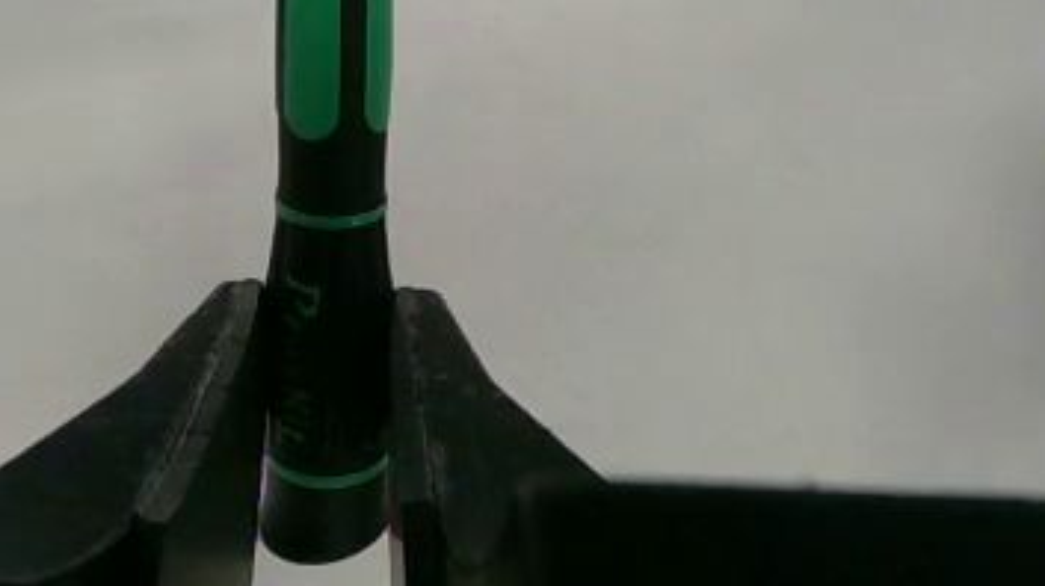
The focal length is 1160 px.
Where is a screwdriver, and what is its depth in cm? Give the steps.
Location: (333, 31)
Endpoints: (277, 6), (392, 9)
Apparent size = sqrt((392 - 277)^2 + (9 - 6)^2) = 115 px
True size: about 1.2 cm
Distance from the camera = focal length * true size / apparent size = 1160 * 1.2 / 115 = 12.1 cm
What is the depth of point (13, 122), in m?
0.24
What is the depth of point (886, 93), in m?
0.34
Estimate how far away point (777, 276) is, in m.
0.33
